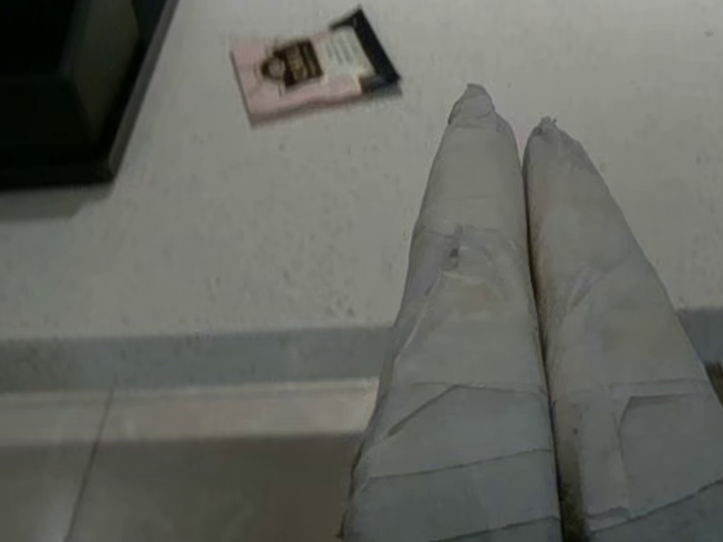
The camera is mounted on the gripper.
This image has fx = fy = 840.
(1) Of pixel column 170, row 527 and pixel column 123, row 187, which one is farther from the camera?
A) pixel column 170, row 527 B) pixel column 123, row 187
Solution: A
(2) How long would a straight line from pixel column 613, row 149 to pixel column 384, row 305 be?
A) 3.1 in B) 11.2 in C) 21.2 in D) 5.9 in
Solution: D
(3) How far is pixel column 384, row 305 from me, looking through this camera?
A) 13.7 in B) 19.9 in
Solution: A
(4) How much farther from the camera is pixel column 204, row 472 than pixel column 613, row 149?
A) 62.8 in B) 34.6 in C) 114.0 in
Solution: B
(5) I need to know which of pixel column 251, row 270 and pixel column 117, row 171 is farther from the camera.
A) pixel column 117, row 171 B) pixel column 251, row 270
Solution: A
